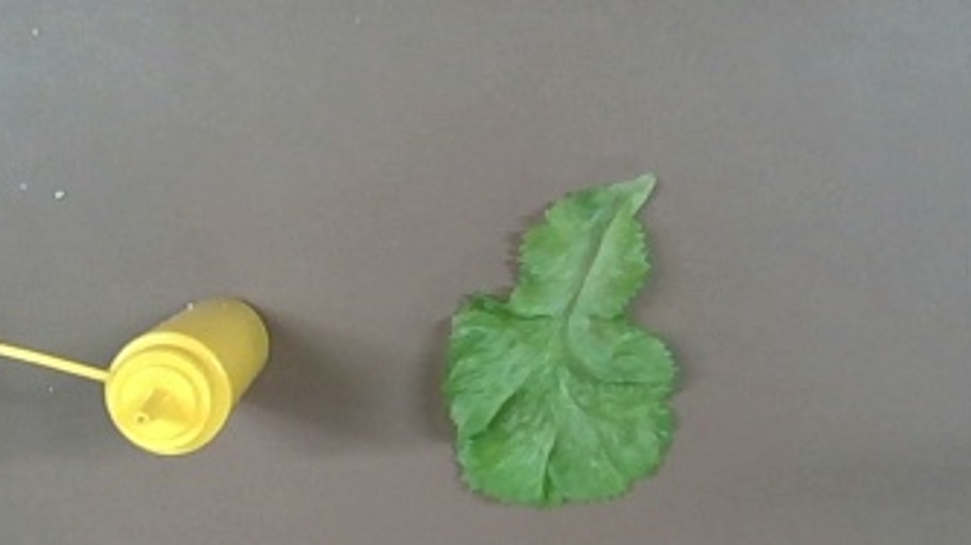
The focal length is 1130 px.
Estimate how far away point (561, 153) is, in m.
0.55
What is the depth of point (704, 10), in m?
0.53
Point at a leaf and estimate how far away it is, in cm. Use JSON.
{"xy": [558, 389], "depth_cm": 55.5}
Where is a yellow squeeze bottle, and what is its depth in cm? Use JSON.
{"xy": [176, 383], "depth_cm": 41.5}
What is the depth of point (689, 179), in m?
0.55
